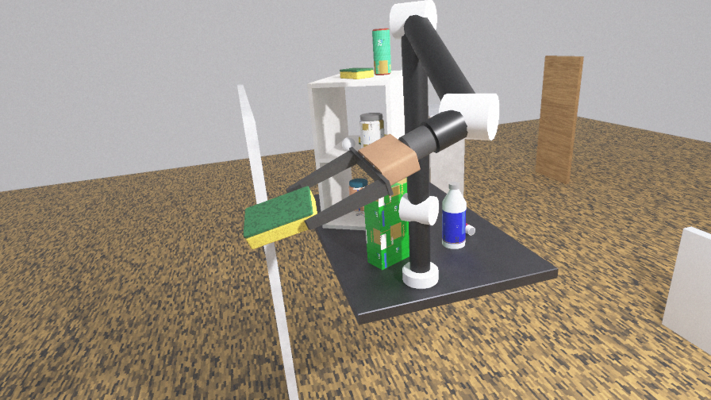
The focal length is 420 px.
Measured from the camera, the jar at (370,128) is 122.4 centimetres away.
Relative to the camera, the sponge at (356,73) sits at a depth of 122.5 centimetres.
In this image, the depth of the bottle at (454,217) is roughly 114.7 centimetres.
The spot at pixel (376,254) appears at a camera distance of 110.1 centimetres.
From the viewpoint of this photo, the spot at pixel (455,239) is 117.0 centimetres away.
